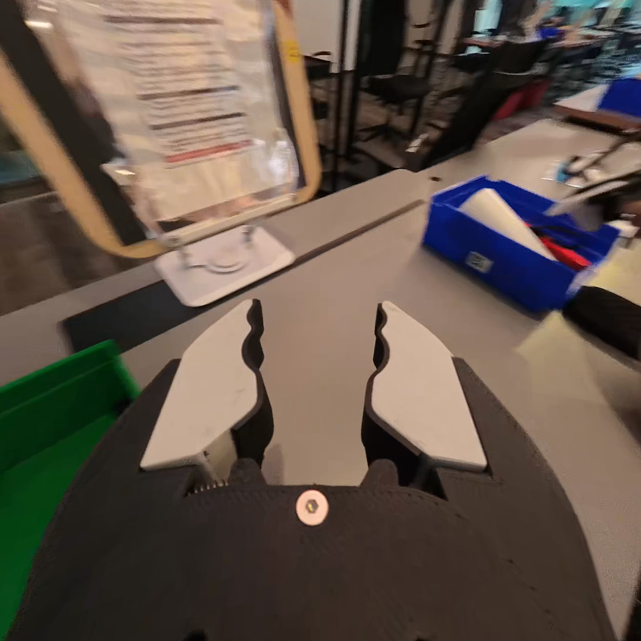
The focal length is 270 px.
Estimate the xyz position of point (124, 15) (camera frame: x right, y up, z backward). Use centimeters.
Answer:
(-18.7, 29.1, -25.7)

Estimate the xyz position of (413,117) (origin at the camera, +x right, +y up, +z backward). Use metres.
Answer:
(0.985, 2.149, -2.840)

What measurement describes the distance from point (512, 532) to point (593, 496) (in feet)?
1.369

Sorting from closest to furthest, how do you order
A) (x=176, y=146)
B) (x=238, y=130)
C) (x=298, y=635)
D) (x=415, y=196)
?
1. (x=298, y=635)
2. (x=176, y=146)
3. (x=238, y=130)
4. (x=415, y=196)

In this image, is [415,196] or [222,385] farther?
[415,196]

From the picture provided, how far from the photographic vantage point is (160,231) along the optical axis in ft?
1.102

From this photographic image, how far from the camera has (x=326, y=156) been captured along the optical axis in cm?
262.9

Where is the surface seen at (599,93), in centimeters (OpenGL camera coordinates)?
(163.1, 132.7, -157.3)

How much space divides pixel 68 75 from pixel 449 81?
19.493 feet

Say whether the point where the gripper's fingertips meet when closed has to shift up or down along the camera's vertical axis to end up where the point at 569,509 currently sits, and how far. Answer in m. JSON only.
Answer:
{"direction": "down", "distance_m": 0.046}

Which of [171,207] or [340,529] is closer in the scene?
[340,529]

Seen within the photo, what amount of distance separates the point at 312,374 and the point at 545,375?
357 mm

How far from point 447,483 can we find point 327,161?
293.9cm

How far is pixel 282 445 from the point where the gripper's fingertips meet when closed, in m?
0.248

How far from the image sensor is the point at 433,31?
238.5 cm

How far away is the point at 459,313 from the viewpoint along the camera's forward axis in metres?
0.480

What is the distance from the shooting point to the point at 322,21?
4107 millimetres

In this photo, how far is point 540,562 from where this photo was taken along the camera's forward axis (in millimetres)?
46

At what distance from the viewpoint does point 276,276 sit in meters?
0.515

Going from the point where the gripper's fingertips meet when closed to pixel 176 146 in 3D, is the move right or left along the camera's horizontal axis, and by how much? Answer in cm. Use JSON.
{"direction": "left", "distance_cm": 17.0}

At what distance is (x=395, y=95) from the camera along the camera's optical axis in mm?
2307

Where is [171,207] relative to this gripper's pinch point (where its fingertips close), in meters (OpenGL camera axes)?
(-0.185, 0.133, -0.193)

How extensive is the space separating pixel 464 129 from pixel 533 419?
1186 millimetres

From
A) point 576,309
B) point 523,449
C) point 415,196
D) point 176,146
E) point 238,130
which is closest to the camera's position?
point 523,449

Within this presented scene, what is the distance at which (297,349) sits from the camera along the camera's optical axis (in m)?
0.414

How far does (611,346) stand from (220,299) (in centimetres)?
67.0
